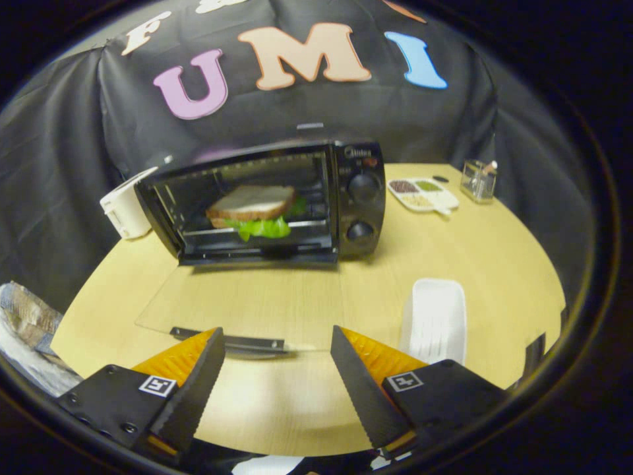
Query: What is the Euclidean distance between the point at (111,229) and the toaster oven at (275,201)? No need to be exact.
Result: ~90 centimetres
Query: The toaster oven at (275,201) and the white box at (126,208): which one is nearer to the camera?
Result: The toaster oven
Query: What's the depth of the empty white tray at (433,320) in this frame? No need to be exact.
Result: ~22 centimetres
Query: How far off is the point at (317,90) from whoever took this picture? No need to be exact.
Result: ~51 centimetres
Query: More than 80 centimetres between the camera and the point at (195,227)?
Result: No
